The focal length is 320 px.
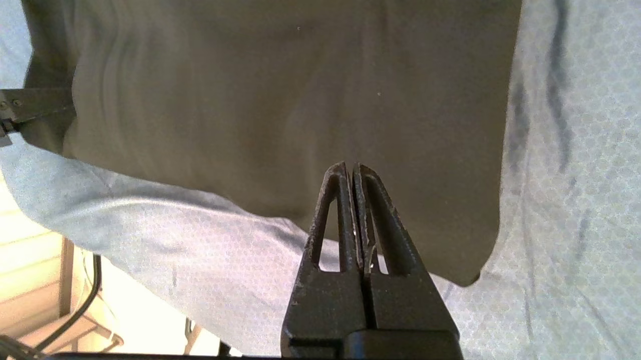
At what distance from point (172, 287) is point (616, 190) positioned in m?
0.422

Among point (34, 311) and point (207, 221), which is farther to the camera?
point (34, 311)

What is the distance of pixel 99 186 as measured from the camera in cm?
39.6

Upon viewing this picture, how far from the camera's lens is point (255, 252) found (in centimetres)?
31.2

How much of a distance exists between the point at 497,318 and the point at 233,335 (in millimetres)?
270

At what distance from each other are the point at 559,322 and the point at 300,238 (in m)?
0.199

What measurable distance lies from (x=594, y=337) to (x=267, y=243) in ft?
0.828

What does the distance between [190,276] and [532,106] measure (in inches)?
14.09

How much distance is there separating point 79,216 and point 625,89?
0.557 m

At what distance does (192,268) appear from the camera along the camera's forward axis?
35.6 centimetres

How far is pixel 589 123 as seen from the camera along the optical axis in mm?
197

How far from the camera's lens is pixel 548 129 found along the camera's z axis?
0.679 feet

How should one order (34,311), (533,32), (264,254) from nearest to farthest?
(533,32)
(264,254)
(34,311)

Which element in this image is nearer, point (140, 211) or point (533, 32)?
point (533, 32)

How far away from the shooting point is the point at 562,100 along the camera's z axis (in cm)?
20.1

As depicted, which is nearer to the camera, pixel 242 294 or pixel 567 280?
pixel 567 280

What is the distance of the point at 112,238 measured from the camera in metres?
0.403

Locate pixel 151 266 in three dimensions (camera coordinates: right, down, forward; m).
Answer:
(-0.205, 0.102, 0.384)

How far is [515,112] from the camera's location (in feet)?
0.697

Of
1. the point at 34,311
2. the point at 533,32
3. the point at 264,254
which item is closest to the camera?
the point at 533,32

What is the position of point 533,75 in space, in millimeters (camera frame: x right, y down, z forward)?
(135, -68, 205)

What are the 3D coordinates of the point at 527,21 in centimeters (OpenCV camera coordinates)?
(12.7, -10.0, 19.9)

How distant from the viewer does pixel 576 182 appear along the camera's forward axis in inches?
8.06
